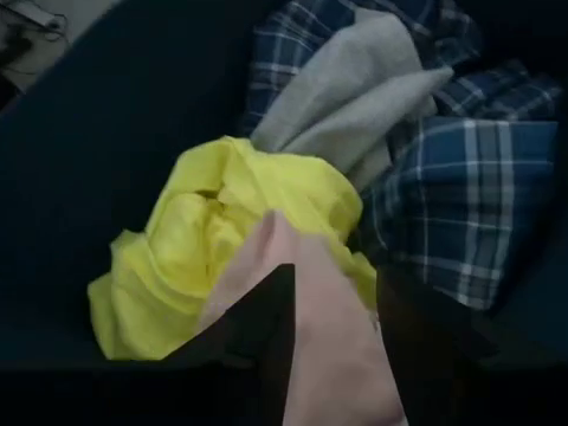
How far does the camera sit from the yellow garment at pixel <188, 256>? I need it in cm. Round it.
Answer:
25 cm.
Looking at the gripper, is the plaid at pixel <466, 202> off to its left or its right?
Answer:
Right.
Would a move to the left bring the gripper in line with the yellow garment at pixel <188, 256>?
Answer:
Yes.
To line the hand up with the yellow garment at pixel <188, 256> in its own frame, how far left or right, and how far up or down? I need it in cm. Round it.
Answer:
Left: 8 cm, down: 5 cm.
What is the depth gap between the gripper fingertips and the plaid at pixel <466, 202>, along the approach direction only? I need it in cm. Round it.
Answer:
11 cm.
